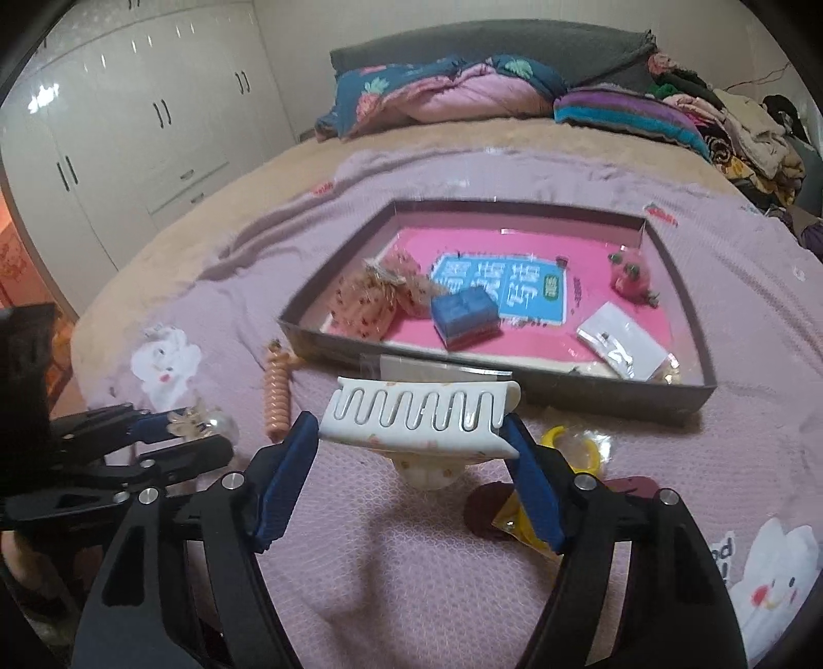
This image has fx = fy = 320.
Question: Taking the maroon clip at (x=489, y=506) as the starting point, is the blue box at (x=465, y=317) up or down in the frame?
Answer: Up

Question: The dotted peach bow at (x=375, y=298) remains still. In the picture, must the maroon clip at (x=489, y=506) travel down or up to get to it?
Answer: Up

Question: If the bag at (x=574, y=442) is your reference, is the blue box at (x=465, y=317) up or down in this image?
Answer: Up

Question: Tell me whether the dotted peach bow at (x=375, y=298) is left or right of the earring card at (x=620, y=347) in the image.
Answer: Left

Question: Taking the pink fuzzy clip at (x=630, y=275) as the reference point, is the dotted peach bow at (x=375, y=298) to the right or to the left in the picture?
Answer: Left

